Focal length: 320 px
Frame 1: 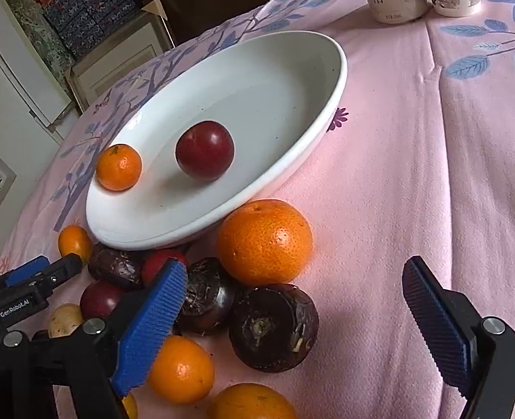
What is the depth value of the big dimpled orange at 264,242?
roughly 14.4 centimetres
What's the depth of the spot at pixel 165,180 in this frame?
roughly 27.0 centimetres
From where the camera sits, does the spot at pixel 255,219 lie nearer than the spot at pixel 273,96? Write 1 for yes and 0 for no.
1
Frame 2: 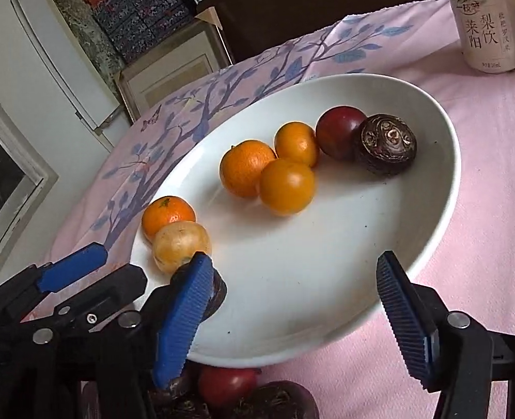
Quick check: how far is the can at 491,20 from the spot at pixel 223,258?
roughly 28.4 centimetres
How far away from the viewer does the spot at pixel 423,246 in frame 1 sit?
roughly 13.5 centimetres
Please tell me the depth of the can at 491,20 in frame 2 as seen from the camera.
roughly 16.8 centimetres
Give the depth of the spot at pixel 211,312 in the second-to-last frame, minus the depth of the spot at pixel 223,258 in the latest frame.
-8.0 centimetres
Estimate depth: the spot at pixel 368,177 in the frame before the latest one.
roughly 17.6 centimetres
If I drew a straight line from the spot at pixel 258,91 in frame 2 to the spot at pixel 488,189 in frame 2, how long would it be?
roughly 33.5 centimetres
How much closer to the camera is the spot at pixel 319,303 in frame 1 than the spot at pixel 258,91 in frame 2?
26.9 centimetres
